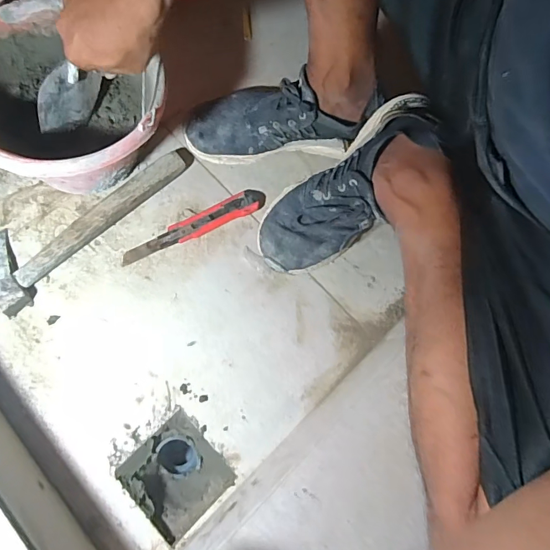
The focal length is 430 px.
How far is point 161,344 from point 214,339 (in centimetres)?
6.8

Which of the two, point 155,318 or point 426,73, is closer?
point 426,73

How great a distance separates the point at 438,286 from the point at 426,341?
2.04 inches

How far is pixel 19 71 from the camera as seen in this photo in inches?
19.74

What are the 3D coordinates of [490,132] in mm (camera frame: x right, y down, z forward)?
(164, -112, 350)

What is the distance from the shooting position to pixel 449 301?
1.319ft

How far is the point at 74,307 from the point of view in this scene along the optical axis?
0.540m

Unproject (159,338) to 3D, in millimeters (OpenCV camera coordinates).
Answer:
(-149, 80, 551)

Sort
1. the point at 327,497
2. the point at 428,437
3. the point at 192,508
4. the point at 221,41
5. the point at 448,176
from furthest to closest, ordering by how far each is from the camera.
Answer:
the point at 221,41 > the point at 192,508 > the point at 448,176 > the point at 327,497 > the point at 428,437

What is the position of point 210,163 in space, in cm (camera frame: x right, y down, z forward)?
(-9.5, -16.4, 61.5)

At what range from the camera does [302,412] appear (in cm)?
56.2

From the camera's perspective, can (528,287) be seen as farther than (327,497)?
No

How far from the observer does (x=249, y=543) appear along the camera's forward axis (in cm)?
41.8

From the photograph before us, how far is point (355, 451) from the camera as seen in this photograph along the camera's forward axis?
1.480 feet

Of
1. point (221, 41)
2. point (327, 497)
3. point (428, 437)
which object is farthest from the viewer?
point (221, 41)

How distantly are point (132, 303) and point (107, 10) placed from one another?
0.353m

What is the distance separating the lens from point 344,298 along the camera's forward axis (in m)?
0.608

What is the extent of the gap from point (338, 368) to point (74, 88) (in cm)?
47.5

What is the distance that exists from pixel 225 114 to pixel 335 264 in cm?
26.4

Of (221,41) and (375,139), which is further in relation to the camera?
(221,41)

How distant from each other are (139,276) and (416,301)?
1.106 feet

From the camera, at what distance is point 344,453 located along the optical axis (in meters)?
0.448

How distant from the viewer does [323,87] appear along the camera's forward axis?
1.728 ft
